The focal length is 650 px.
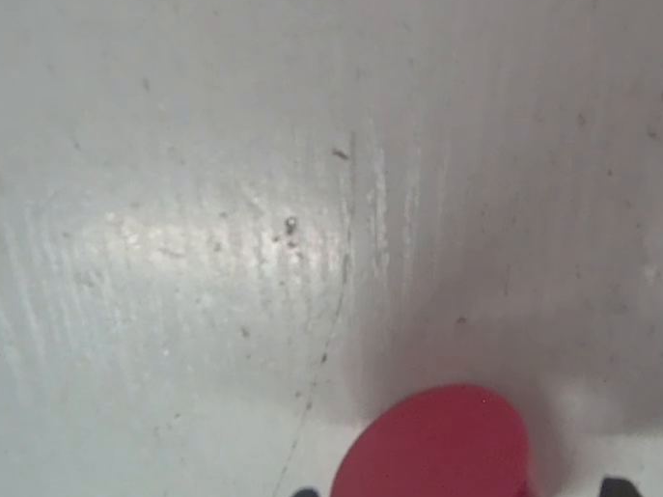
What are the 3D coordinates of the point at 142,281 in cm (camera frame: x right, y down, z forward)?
(-2.7, 0.4, 10.4)

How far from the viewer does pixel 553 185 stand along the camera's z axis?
0.277 ft

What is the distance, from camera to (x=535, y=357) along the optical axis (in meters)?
0.098

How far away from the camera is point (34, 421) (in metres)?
0.122

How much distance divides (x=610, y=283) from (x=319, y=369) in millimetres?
47

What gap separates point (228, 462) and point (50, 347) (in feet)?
0.110

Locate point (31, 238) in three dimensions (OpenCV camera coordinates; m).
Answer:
(-0.042, -0.002, 0.104)

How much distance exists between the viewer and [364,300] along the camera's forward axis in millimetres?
99

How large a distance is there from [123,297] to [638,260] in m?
0.077

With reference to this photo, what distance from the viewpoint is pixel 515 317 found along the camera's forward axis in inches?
3.74

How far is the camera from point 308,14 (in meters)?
0.081

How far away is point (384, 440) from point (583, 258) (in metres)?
0.037

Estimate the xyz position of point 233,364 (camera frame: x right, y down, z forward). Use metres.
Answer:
(-0.014, 0.017, 0.109)

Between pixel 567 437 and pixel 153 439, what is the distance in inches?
2.71

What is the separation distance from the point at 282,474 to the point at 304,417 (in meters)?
0.013

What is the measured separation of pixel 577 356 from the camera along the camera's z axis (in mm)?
96

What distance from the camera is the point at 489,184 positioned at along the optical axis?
86 millimetres

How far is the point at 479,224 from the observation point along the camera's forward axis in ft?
0.293
